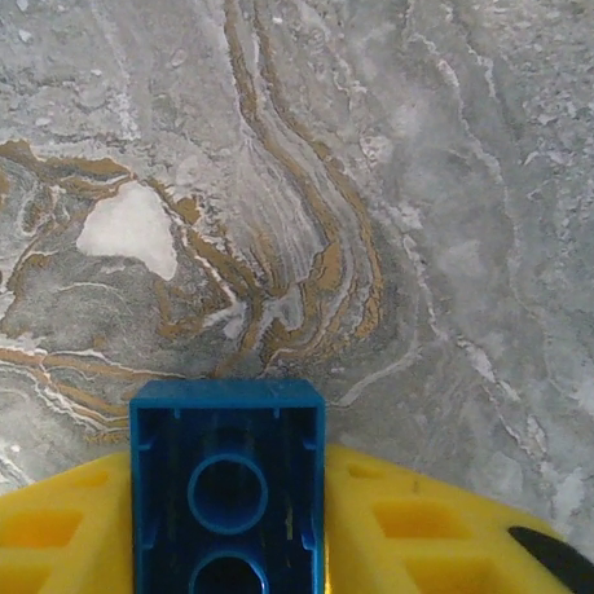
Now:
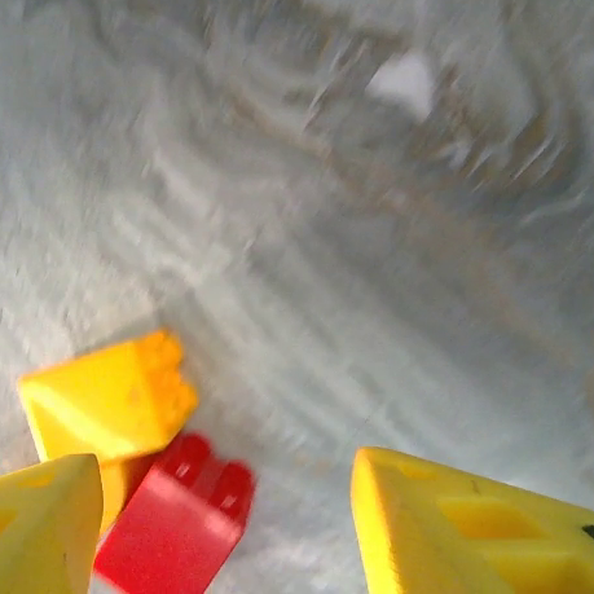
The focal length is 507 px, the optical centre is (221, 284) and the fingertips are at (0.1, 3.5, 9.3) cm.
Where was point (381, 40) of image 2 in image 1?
[81, 176]
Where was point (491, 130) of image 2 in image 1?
[266, 280]
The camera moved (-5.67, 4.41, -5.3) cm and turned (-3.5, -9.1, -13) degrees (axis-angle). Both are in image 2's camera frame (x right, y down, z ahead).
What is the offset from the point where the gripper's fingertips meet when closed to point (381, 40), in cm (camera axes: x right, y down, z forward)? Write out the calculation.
Same point in image 1: (81, 176)
Lens distortion: small
With the camera's turn undone = (81, 176) rotated by (3.5, 9.1, 13) degrees = (193, 127)
Parallax in x = 193 − 381 = -188 px
Pixels from centre = 193 − 221 = -28 px
Depth = (focal length × move right − pixels from centre × move ahead) / parallax = (507 × (-5.67) − (-28) × (-5.3)) / (-188) = (-2874.69 − 148.4) / (-188) = -3023.09 / (-188) = 16.1 cm
Right of the camera = (x − centre x) × depth / focal length = (381 − 221) × 16.1 / 507 = 5.1 cm
Down from the camera = (y − centre y) × depth / focal length = (40 − 284) × 16.1 / 507 = -7.7 cm
From the fingertips = (right, down, depth) − fingertips = (5.1, -7.7, 16.1) − (0.1, 3.5, 9.3) = (5.0, -11.2, 6.8) cm
Would closing now pinch that exact spot? no
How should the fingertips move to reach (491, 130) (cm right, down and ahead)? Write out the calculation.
Same point in image 1: (266, 280)
Lens distortion: small
With the camera's turn undone = (266, 280) rotated by (3.5, 9.1, 13) degrees = (352, 268)
Parallax in x = 352 − 491 = -139 px
Pixels from centre = 352 − 221 = 131 px
Depth = (focal length × move right − pixels from centre × move ahead) / parallax = (507 × (-5.67) − 131 × (-5.3)) / (-139) = (-2874.69 − (-694.3)) / (-139) = -2180.39 / (-139) = 15.7 cm
Right of the camera = (x − centre x) × depth / focal length = (491 − 221) × 15.7 / 507 = 8.4 cm
Down from the camera = (y − centre y) × depth / focal length = (130 − 284) × 15.7 / 507 = -4.8 cm
From the fingertips = (right, down, depth) − fingertips = (8.4, -4.8, 15.7) − (0.1, 3.5, 9.3) = (8.3, -8.3, 6.4) cm
Would closing now pinch that exact spot? no
